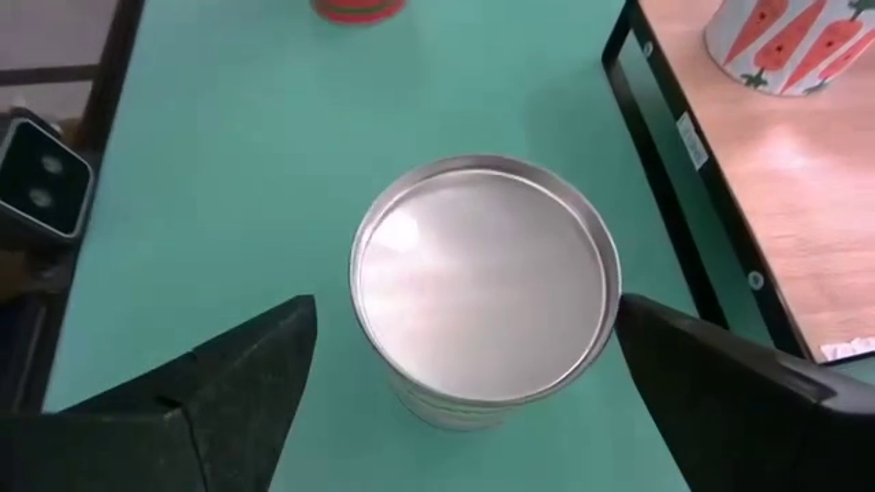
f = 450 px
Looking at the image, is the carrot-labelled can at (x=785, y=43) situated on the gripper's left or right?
Easy: right.
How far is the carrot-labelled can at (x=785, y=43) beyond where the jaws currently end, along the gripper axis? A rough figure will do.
11 cm in the pointing direction.
